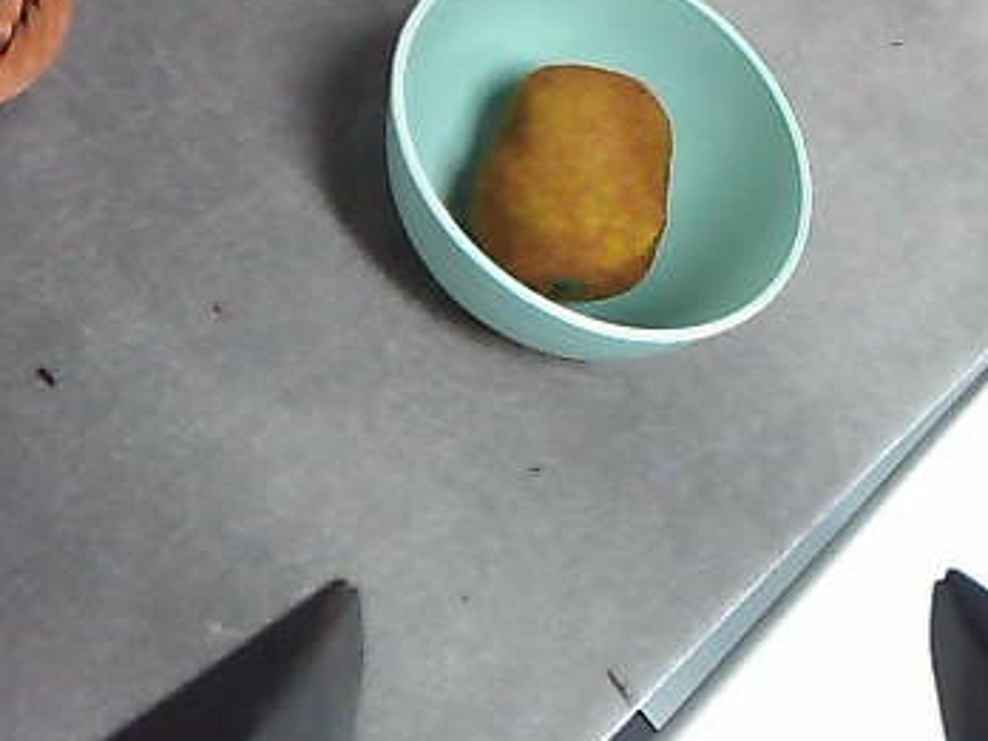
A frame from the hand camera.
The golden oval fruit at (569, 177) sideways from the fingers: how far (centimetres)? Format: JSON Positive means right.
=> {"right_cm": -2.3}
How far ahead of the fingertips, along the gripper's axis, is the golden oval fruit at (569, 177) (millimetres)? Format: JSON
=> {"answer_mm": 223}
